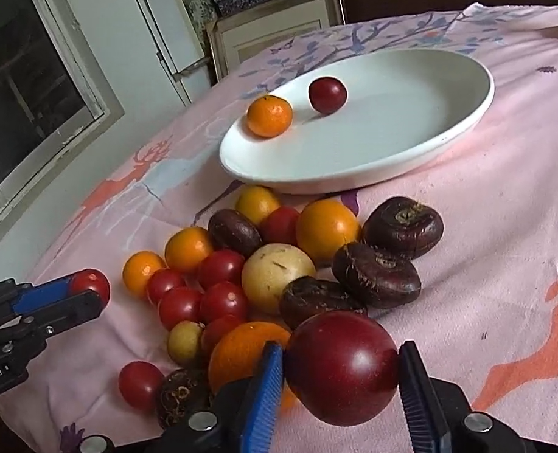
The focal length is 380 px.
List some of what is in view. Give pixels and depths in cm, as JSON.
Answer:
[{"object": "tomato", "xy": [92, 282], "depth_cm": 21.9}, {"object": "dark red plum", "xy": [343, 378], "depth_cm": 10.4}]

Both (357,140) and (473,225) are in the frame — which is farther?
(357,140)

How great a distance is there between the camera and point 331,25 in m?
1.257

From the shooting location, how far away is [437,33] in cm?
51.5

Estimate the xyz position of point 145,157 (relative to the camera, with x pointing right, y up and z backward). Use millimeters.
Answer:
(-201, 103, -527)

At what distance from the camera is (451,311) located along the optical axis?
16.4 centimetres

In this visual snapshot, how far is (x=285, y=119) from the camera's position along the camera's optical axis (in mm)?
373

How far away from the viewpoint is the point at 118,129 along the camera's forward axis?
1366 millimetres

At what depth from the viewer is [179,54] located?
153.9 cm

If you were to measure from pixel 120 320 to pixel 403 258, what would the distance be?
0.706 feet

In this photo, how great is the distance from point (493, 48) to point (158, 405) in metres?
0.537

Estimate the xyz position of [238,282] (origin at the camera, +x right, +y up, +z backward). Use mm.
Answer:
(-25, -34, -229)

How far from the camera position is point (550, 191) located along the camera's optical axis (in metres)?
0.193

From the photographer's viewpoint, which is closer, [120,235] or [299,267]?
[299,267]

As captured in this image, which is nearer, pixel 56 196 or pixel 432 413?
pixel 432 413

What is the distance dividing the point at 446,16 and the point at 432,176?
0.505 metres

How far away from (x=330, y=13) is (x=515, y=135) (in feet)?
4.022

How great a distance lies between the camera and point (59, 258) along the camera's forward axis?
398 millimetres
